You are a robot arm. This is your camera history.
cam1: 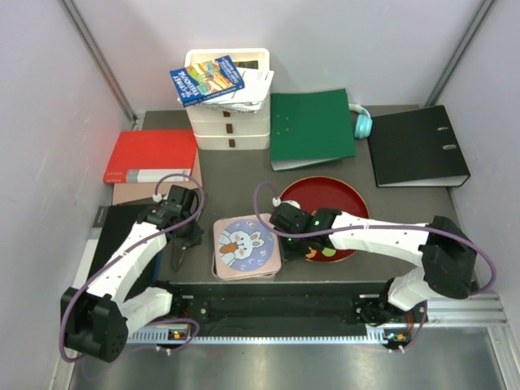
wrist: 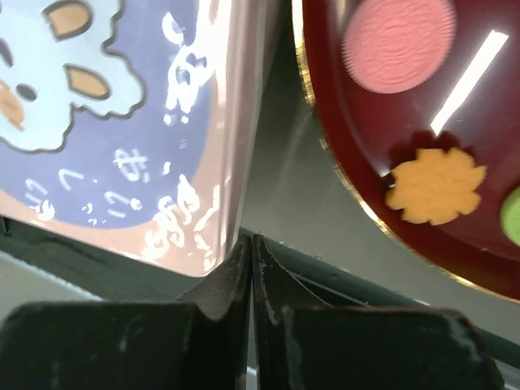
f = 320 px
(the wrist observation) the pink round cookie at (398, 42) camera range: 5.4 in
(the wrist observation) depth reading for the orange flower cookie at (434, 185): 6.1 in
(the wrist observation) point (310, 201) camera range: 7.9 in
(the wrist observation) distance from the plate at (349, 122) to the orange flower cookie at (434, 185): 2.1 in
